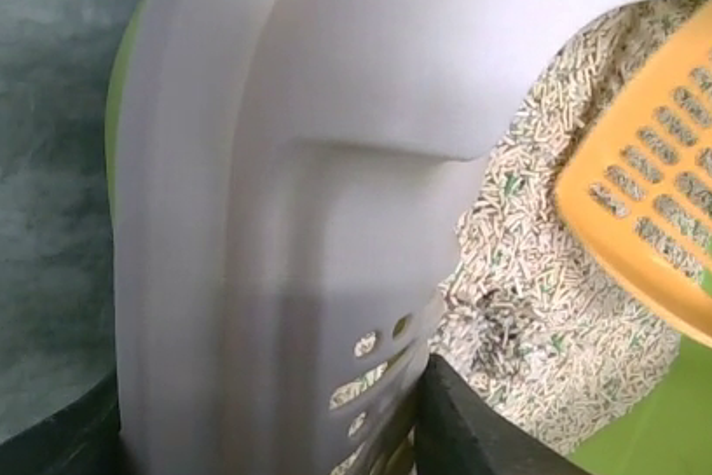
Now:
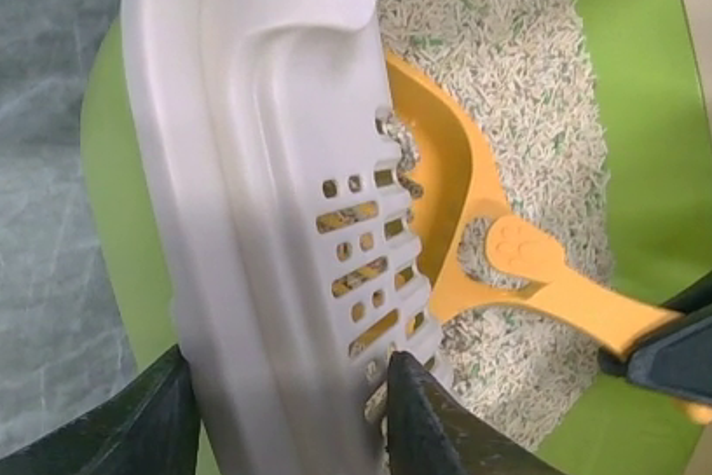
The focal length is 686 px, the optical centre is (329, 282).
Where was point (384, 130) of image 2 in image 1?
moved
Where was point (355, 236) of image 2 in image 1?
moved
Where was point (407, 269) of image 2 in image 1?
moved
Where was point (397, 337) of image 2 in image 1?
moved
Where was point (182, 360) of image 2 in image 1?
on the gripper
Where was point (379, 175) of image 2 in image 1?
moved
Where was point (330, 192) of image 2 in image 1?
moved
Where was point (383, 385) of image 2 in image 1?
moved
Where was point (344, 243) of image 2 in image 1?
moved
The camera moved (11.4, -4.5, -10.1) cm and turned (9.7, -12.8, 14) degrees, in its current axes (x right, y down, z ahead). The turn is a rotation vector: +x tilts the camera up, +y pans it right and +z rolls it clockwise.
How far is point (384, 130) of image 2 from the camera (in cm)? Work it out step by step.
In image 1: it moved, so can't triangulate
Depth ≈ 14.7 cm
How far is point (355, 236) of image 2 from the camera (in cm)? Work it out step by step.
In image 1: it moved, so can't triangulate
Depth ≈ 13.8 cm
